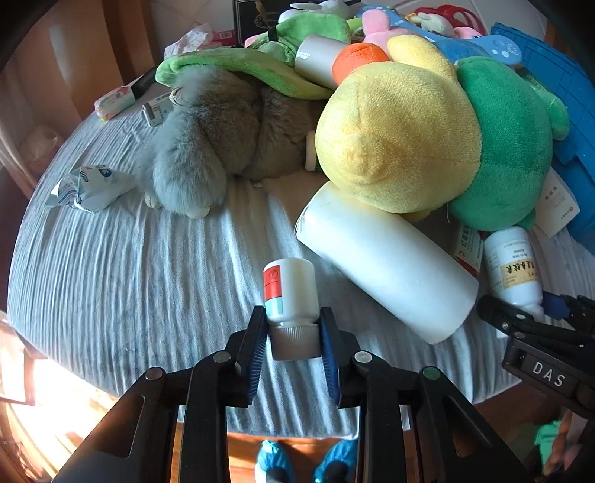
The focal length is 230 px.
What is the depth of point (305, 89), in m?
0.134
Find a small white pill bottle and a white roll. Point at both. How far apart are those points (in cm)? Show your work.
Small white pill bottle: pixel (290, 294), depth ≈ 10.6 cm
White roll: pixel (383, 260), depth ≈ 10.4 cm
Gap across the image ≈ 4.7 cm
Depth gap = 10.6 - 10.4 = 0.2 cm
Distance = √(gap across the image² + depth gap²) = √(4.7² + 0.2²) = 4.7 cm
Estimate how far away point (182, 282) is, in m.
0.135
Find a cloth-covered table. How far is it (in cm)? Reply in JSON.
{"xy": [130, 279], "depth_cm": 13.5}
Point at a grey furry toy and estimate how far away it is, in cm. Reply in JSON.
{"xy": [208, 149], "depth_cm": 12.1}
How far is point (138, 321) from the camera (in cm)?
12.1
